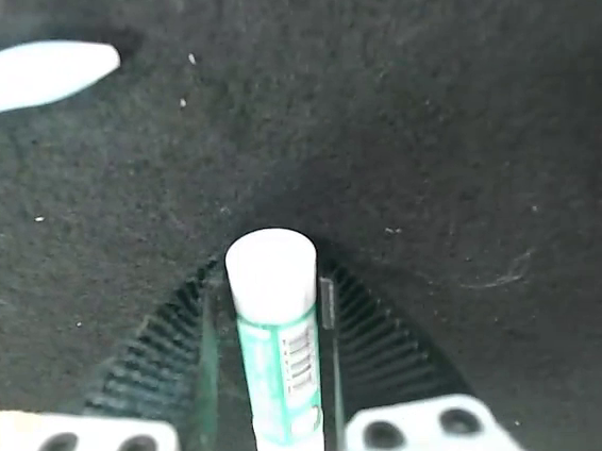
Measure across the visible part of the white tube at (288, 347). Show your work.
Physical size ≈ 2.1 cm
Edge pixels: (241, 349), (317, 346)
Apparent size = sqrt((317 - 241)^2 + (349 - 346)^2) = 76 px
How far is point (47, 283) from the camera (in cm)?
14.4
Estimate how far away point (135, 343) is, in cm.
9.8
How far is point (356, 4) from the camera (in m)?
0.091
